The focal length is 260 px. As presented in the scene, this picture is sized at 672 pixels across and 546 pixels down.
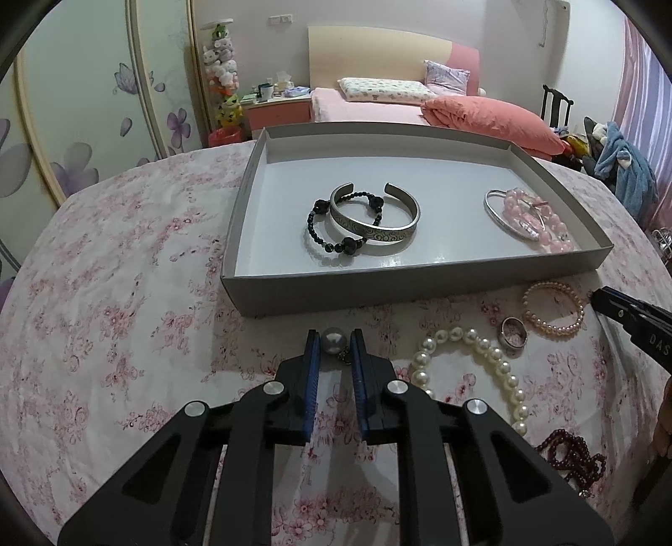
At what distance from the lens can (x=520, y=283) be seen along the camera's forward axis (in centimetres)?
14.6

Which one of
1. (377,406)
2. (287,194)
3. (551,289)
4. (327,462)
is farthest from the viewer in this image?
(287,194)

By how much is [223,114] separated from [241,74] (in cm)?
36.8

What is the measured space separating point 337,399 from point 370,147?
24.7 cm

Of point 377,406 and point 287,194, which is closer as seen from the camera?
point 377,406

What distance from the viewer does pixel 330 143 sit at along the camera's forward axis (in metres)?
0.252

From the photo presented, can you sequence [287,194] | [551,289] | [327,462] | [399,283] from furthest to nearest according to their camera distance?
1. [287,194]
2. [551,289]
3. [399,283]
4. [327,462]

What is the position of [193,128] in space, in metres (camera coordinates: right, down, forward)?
(-1.036, -1.053, 1.464)

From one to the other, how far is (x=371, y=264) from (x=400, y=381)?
94 millimetres

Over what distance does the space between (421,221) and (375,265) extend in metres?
0.060

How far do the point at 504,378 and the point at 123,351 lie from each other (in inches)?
8.72

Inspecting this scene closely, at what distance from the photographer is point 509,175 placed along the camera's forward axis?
256mm

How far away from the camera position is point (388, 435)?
0.062m

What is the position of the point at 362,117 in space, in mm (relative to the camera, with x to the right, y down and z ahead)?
(138, -823, 1193)

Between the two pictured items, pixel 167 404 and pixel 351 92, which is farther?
pixel 351 92

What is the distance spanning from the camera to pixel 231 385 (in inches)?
4.38

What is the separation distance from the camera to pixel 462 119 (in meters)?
0.903

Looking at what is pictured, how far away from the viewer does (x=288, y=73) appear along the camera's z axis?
1.544 m

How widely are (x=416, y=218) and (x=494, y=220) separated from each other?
0.085 meters

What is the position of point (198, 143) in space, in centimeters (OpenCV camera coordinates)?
(-104.3, -98.1, 159.4)

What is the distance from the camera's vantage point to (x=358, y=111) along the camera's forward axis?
1.257m

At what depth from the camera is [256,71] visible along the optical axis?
147.8 cm

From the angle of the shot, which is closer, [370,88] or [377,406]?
[377,406]
